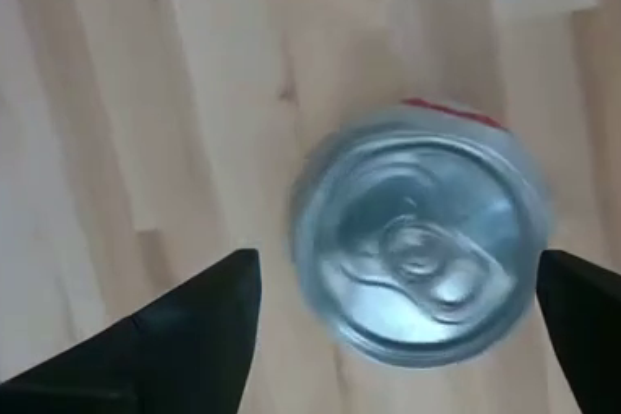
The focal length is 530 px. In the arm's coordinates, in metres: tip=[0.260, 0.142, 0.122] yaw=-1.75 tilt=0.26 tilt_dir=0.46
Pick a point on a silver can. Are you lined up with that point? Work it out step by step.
Silver can: pixel (418, 239)
Going straight down, the gripper lands at: (415, 270)
Gap right in the picture ≈ 0.001 m
Gap up in the picture ≈ 0.007 m
Picture right, in the arm's axes = (cos(yaw), sin(yaw)) = (cos(-1.75), sin(-1.75)) = (-0.178, -0.984)
Picture up, in the arm's axes = (-sin(yaw), cos(yaw)) = (0.984, -0.178)
Move = gap right × picture right + gap up × picture up = 0.001 × (-0.178, -0.984) + 0.007 × (0.984, -0.178) = (0.007, -0.002) m
Target = tip + move = (0.260, 0.142) + (0.007, -0.002) = (0.267, 0.140) m
Length of the move = √(0.007² + (-0.002)²) = 0.007 m
Lined up (within 0.02 m)? 0.007 < 0.02, so yes
